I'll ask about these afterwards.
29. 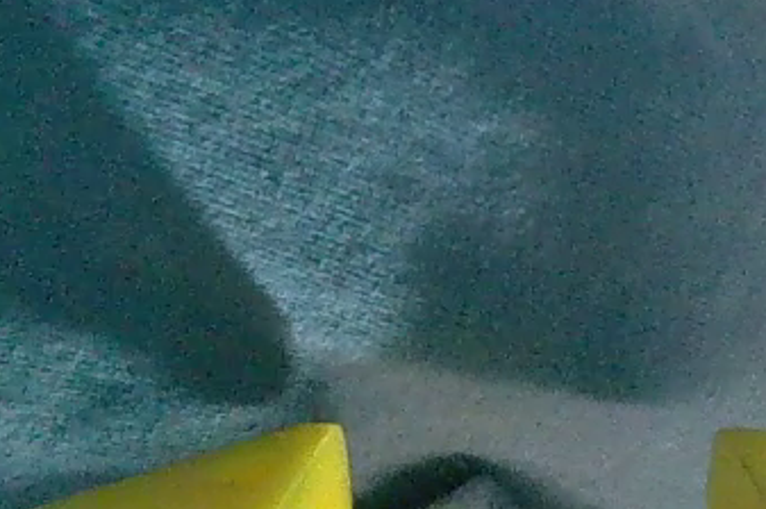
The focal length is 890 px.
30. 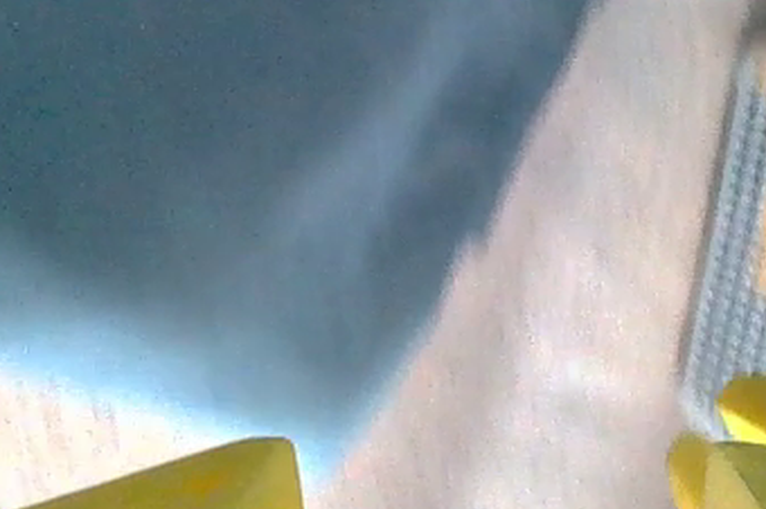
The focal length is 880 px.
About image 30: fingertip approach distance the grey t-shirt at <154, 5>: 15.5 cm
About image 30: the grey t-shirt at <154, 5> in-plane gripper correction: 9.2 cm left and 0.5 cm up
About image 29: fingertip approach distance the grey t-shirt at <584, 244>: 2.2 cm
